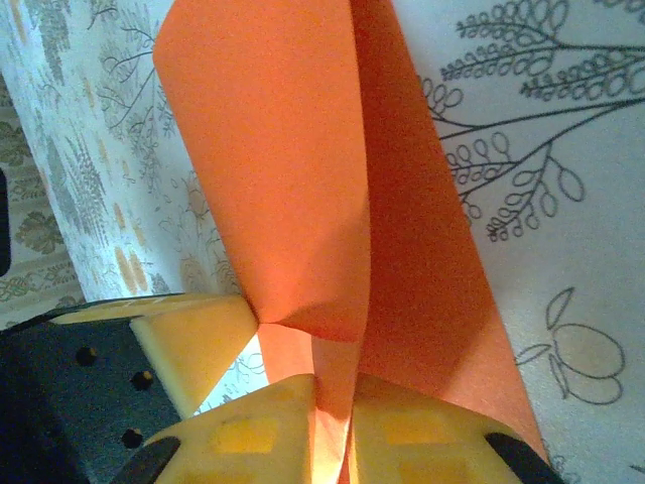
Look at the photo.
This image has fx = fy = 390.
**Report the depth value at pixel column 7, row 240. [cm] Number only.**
15.2

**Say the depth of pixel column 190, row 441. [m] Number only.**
0.062

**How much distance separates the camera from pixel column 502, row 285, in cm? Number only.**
6.6

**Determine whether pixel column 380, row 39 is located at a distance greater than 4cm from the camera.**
yep

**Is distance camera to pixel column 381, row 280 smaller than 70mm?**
nope

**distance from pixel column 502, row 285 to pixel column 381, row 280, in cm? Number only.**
2.7

